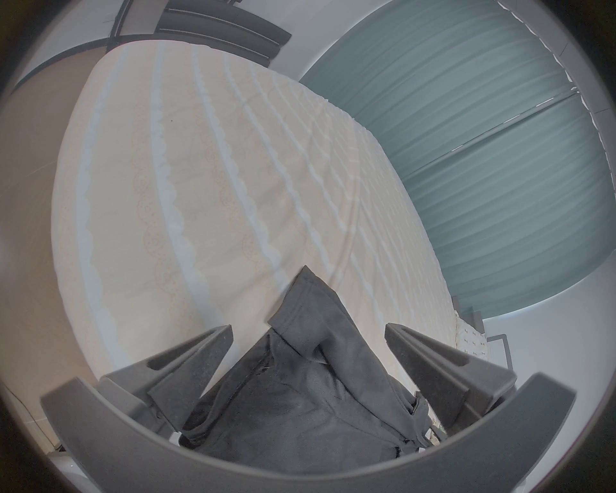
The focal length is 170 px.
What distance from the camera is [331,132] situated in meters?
0.430

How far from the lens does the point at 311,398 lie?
0.395 ft

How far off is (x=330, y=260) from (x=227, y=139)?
21.2 centimetres

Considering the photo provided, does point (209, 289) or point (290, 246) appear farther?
point (290, 246)

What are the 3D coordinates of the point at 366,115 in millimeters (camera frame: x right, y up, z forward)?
(561, 1245, 1276)

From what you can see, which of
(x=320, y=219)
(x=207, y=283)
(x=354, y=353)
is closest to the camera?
(x=207, y=283)

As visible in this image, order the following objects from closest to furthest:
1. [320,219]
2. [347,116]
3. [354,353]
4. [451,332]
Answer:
[354,353], [320,219], [347,116], [451,332]

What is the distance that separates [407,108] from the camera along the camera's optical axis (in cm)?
104.4

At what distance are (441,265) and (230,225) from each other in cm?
180.8

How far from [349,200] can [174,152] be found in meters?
0.298

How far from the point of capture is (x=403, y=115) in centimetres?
109.3

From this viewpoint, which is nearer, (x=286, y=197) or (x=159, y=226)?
(x=159, y=226)

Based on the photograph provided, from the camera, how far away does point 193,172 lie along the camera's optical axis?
139 millimetres

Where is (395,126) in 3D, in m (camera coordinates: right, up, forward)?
(0.775, 1.065, 1.173)

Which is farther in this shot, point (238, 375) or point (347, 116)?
point (347, 116)

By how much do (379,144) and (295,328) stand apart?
132.6 cm

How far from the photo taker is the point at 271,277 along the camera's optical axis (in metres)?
0.160

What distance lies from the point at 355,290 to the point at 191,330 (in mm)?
213

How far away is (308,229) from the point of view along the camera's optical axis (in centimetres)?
22.0

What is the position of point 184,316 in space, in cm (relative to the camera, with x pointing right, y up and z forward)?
(-9.0, -5.1, 9.9)

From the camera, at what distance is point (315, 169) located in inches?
11.32

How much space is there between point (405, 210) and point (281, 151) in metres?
0.708

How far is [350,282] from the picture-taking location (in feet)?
0.793
